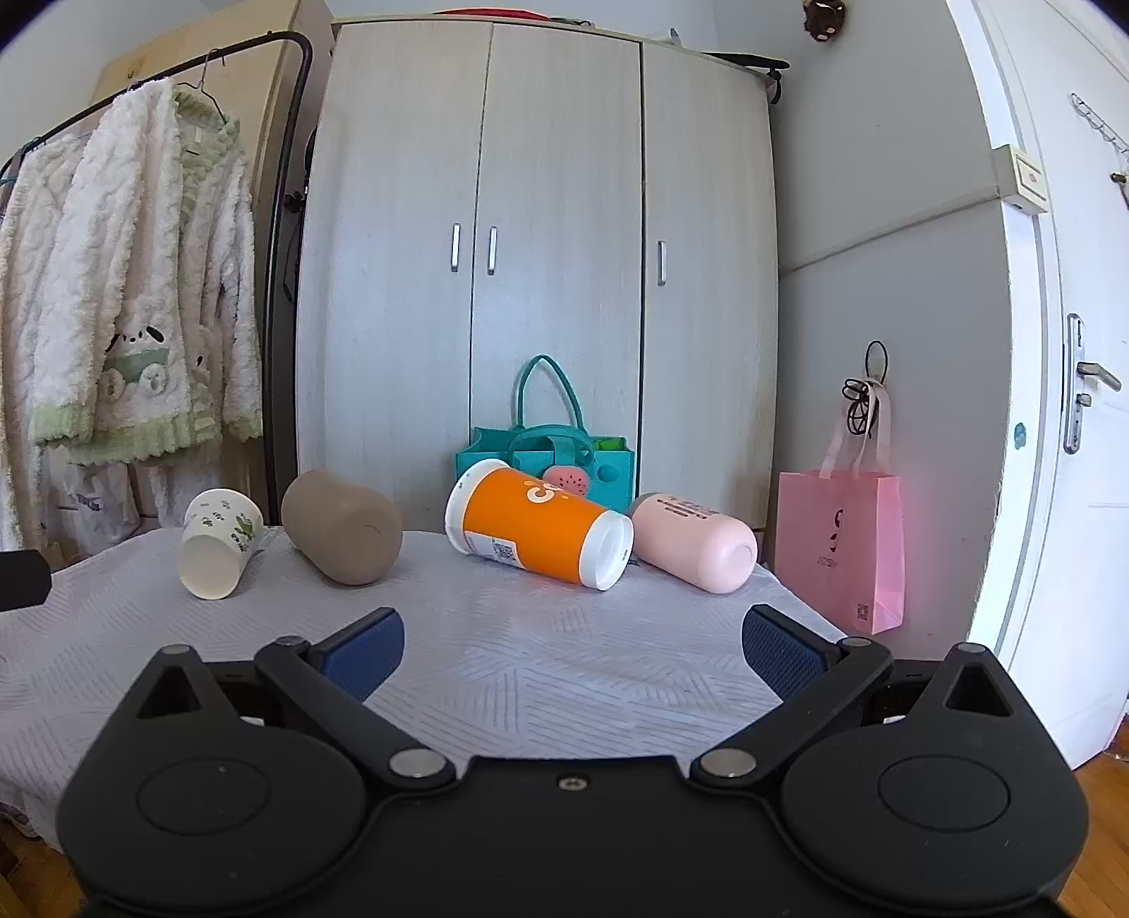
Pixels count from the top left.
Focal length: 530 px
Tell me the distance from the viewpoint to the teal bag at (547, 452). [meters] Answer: The teal bag at (547, 452) sits about 0.871 meters away.
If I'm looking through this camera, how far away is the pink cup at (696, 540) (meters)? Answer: Its depth is about 0.378 meters.
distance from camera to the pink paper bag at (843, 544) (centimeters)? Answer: Somewhere near 80.7 centimeters.
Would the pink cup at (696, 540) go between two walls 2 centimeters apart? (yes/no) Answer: No
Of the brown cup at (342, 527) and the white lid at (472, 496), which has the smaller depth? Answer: It looks like the brown cup is nearer.
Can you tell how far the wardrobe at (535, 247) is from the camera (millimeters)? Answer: Depth: 952 millimeters.
